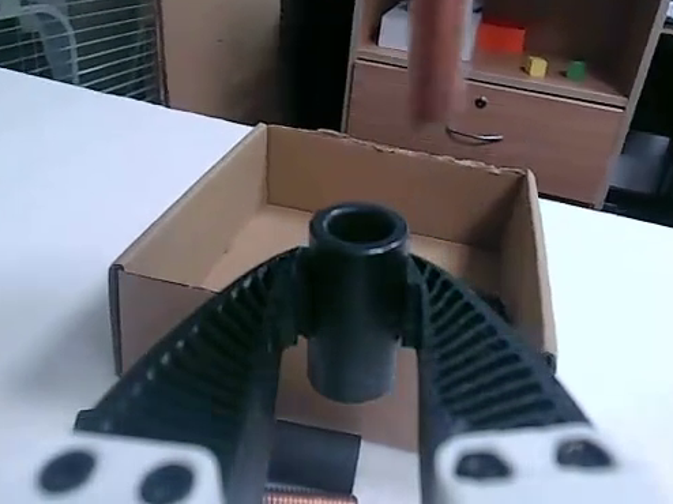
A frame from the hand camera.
the black sleeve span across (cm) ... 1.9
the black sleeve at x=357, y=320 to the cardboard box at x=188, y=271 dist (cm) ... 15.4
object length the black sleeve (cm) ... 4.3
